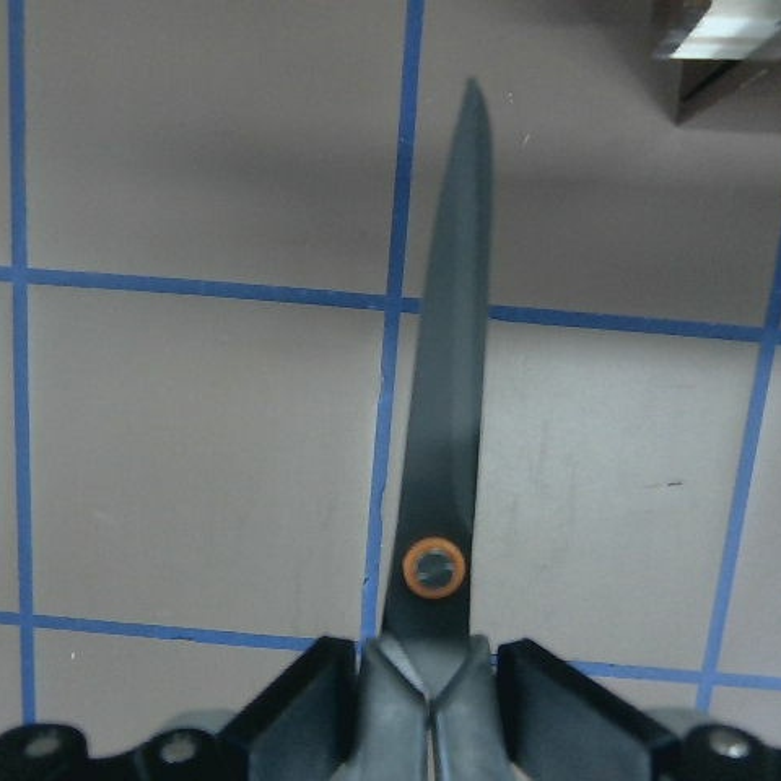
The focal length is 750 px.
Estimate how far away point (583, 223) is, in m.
0.47
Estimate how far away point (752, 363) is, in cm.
48.0
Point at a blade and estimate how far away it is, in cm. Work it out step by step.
Pixel: (440, 479)
Endpoints: (424, 636), (456, 127)
Apparent size = √((456 - 424)² + (636 - 127)²) = 510 px
Real size ≈ 10.7 cm
Depth = focal length × real size / apparent size = 750 × 10.7 / 510 = 15.7 cm
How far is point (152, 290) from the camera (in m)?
0.48
